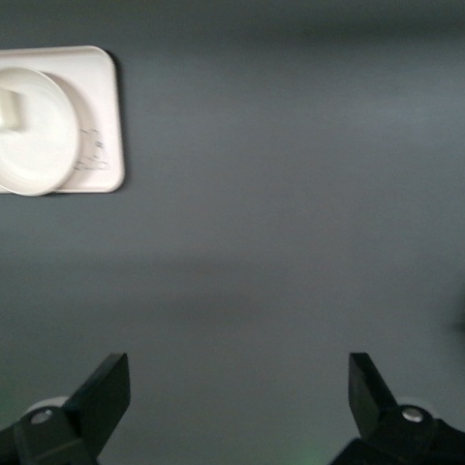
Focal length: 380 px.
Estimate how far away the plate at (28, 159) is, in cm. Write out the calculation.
Physical size ≈ 19.8 cm
Edges: (24, 68), (24, 194)
Size in the image = 194 - 68 = 126 px
Distance = focal length * physical size / size in the image = 380 * 19.8 / 126 = 59.7 cm
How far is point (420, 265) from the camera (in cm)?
57.2
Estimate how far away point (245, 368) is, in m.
0.645
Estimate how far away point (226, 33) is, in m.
0.539
